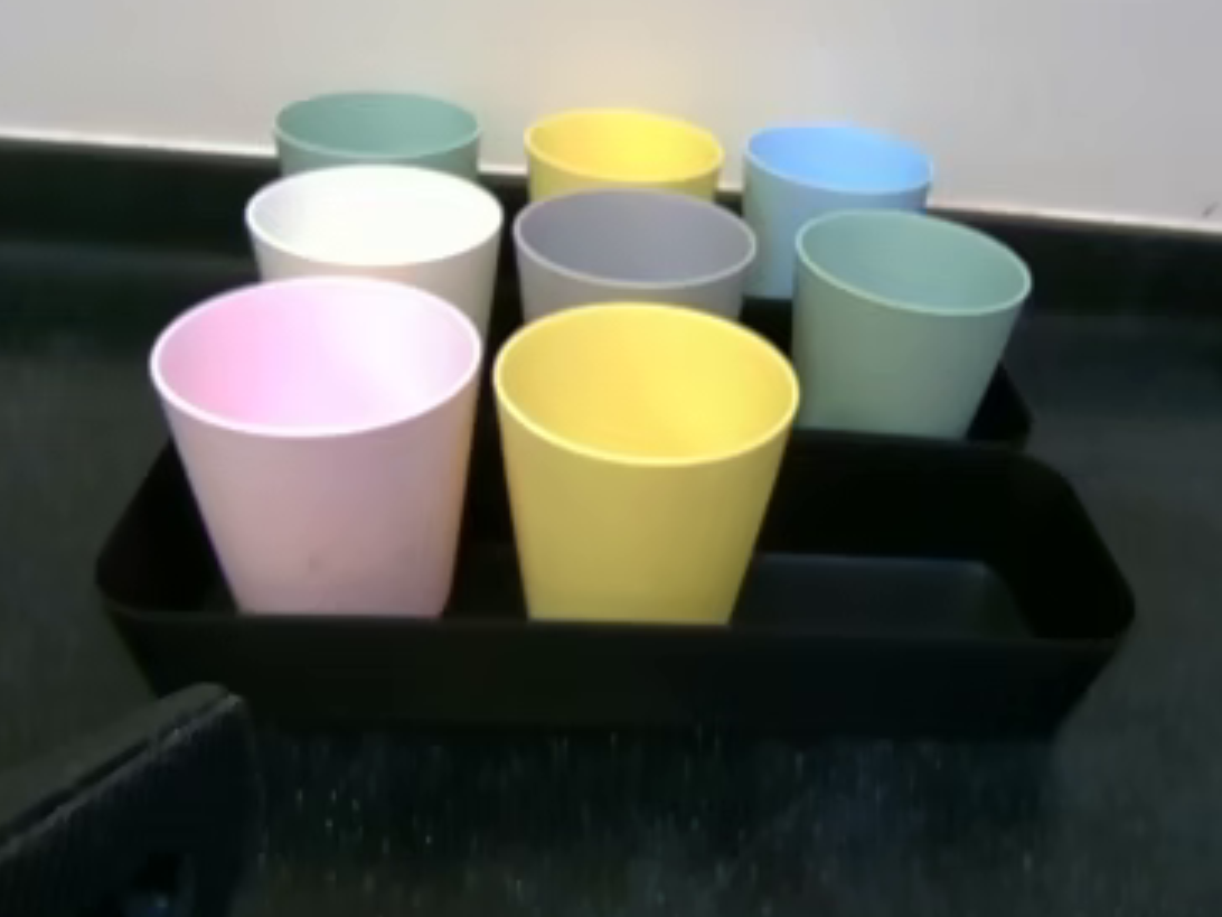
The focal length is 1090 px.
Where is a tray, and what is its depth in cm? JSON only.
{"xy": [934, 602], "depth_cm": 33.6}
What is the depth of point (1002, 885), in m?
0.256
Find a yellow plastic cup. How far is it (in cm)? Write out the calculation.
Location: (646, 391)
Endpoints: (641, 618), (647, 302)
Apparent size = √((647 - 641)² + (618 - 302)²) = 316 px
True size ≈ 8.1 cm
Distance from the camera = focal length · true size / apparent size = 1090 · 8.1 / 316 = 27.9 cm
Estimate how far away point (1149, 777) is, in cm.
28.8
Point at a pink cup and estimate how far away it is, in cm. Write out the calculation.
Location: (317, 367)
Endpoints: (317, 280), (317, 613)
Apparent size = 613 - 280 = 333 px
True size ≈ 8.3 cm
Distance from the camera = focal length · true size / apparent size = 1090 · 8.3 / 333 = 27.2 cm
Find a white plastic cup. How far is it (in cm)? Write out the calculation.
Location: (370, 220)
Endpoints: (253, 201), (494, 261)
Apparent size = √((494 - 253)² + (261 - 201)²) = 248 px
True size ≈ 7.7 cm
Distance from the camera = focal length · true size / apparent size = 1090 · 7.7 / 248 = 33.8 cm
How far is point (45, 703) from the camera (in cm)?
27.4
